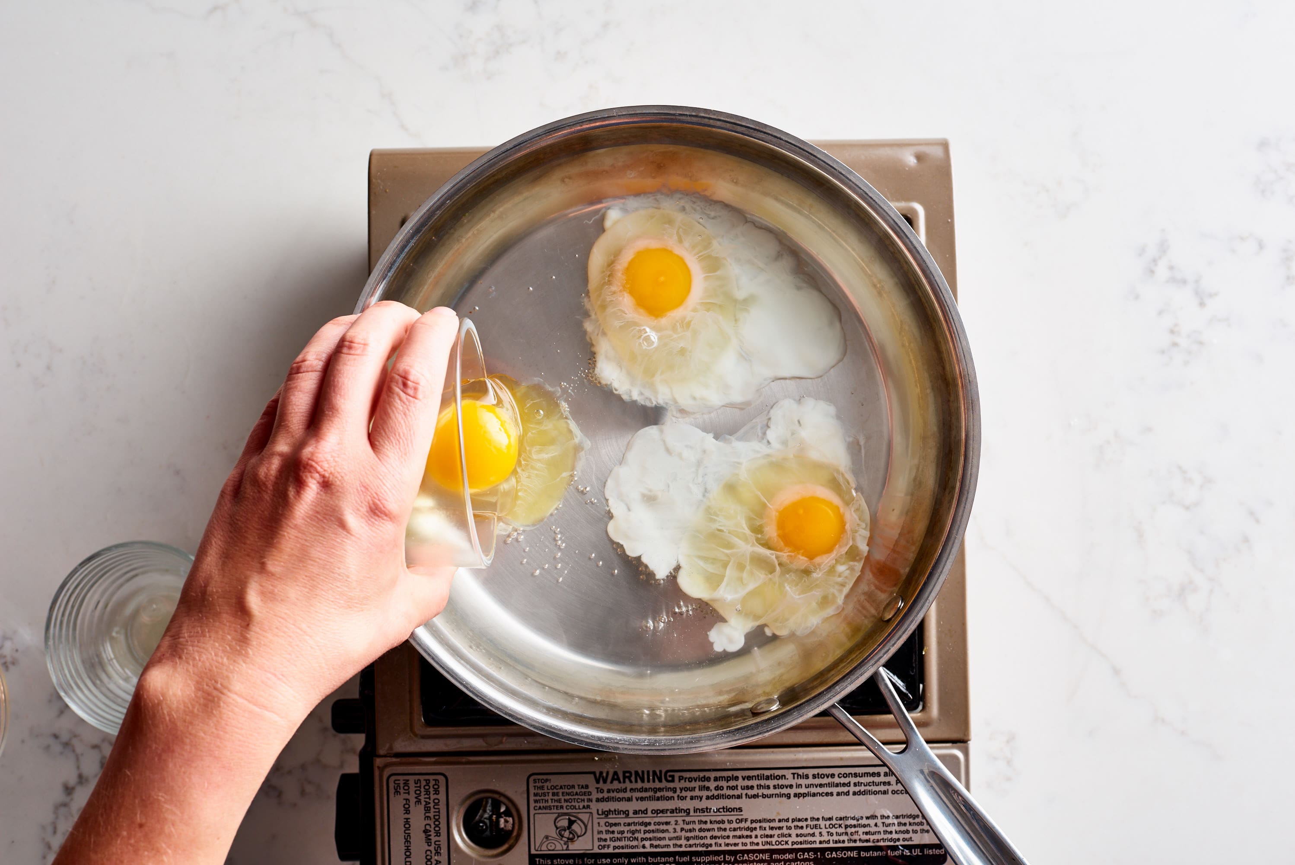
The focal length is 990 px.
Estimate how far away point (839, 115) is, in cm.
55.9
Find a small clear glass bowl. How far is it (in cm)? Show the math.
Position in the image: (457, 507)
Endpoints: (447, 564), (470, 321)
Size in the image = √((470 - 447)² + (564 - 321)²) = 244 px
Real size ≈ 10.1 cm
Distance = focal length × real size / size in the image = 990 × 10.1 / 244 = 41.0 cm
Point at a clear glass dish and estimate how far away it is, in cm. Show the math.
Position in the image: (112, 625)
Endpoints: (73, 709), (149, 541)
Size in the image = √((149 - 73)² + (709 - 541)²) = 184 px
Real size ≈ 9.8 cm
Distance = focal length × real size / size in the image = 990 × 9.8 / 184 = 52.7 cm
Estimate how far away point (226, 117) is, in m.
0.561
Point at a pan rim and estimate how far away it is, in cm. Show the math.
Position in the image: (957, 354)
Endpoints: (688, 110), (755, 738)
Size in the image = √((755 - 688)² + (738 - 110)²) = 632 px
Real size ≈ 28.3 cm
Distance = focal length × real size / size in the image = 990 × 28.3 / 632 = 44.3 cm
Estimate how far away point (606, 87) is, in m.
0.561
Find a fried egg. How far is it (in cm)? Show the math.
Position in the image: (746, 517)
Endpoints: (609, 478), (865, 549)
Size in the image = √((865 - 609)² + (549 - 478)²) = 266 px
Real size ≈ 13.7 cm
Distance = focal length × real size / size in the image = 990 × 13.7 / 266 = 51.0 cm
